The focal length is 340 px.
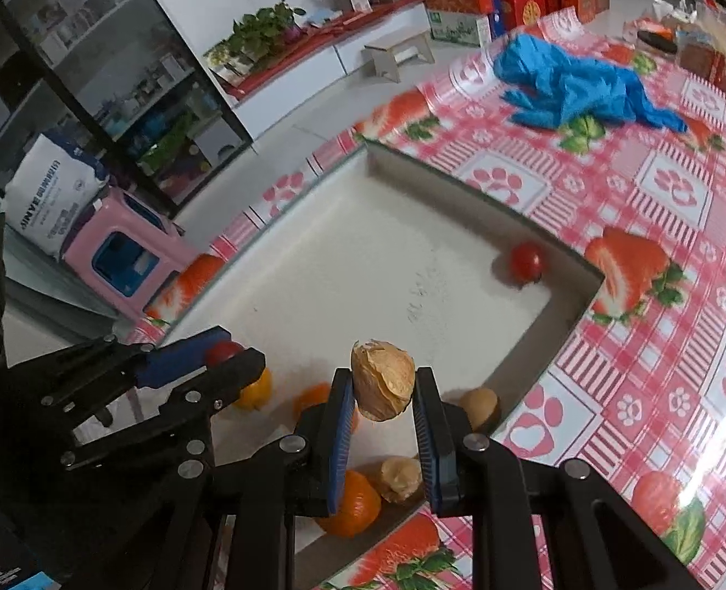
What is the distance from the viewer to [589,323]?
0.176m

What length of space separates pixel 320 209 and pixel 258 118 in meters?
1.303

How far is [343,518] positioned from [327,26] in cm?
176.8

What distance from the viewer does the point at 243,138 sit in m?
1.314

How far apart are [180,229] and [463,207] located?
135.4 centimetres

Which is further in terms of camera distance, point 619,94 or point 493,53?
point 493,53

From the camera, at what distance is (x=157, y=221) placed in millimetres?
1089

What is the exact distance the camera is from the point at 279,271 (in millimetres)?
265

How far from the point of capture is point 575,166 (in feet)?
0.746

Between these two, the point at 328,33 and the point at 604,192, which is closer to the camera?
the point at 604,192

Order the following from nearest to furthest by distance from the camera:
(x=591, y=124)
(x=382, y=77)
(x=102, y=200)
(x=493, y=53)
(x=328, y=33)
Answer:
(x=591, y=124)
(x=493, y=53)
(x=102, y=200)
(x=328, y=33)
(x=382, y=77)

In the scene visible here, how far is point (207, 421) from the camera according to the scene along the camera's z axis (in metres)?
0.117

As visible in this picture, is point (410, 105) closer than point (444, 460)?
No

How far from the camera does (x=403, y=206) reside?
25.4cm

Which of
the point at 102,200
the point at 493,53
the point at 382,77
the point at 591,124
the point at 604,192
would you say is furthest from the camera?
the point at 382,77

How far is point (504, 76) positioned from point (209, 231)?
121.5cm

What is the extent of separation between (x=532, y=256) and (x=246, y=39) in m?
1.591

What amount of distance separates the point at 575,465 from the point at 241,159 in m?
1.562

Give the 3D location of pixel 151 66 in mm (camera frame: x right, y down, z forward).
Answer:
(-851, -894, 908)

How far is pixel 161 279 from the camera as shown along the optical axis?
41.53 inches

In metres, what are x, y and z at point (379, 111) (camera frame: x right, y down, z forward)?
(0.013, -0.165, 0.273)

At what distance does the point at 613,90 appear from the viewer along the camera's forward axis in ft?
0.712

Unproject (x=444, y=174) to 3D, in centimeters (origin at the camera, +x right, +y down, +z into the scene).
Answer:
(5.5, -8.3, 21.8)
